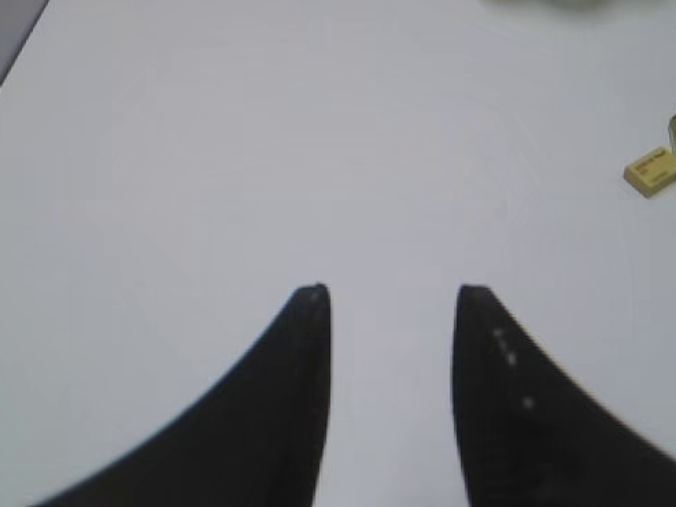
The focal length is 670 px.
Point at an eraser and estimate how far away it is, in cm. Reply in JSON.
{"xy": [657, 170], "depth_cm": 42.8}
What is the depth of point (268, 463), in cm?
6.8
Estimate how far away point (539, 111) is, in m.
0.482
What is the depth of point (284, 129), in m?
0.479
